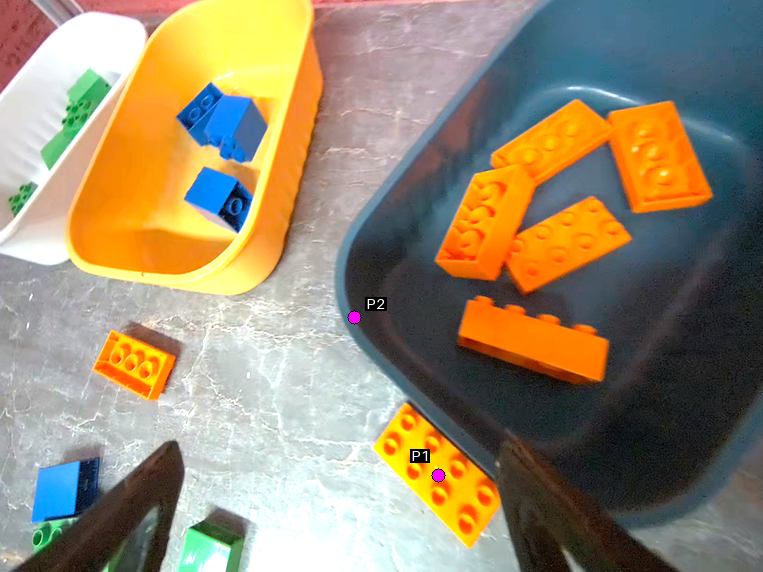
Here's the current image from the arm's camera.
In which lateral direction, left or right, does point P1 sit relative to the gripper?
right
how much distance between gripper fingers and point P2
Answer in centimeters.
7
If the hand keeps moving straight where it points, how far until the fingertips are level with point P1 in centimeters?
5
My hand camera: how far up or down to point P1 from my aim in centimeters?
down: 8
